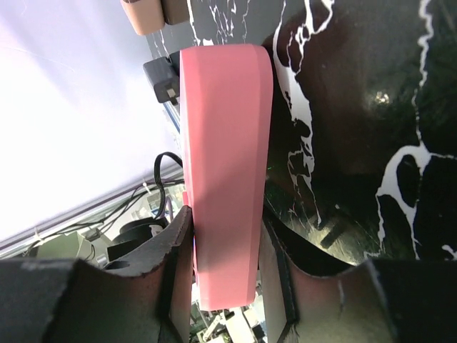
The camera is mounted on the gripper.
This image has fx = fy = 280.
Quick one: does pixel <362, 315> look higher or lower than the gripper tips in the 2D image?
Lower.
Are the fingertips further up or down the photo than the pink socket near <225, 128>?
Down.
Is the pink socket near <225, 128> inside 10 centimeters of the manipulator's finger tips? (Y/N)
Y.
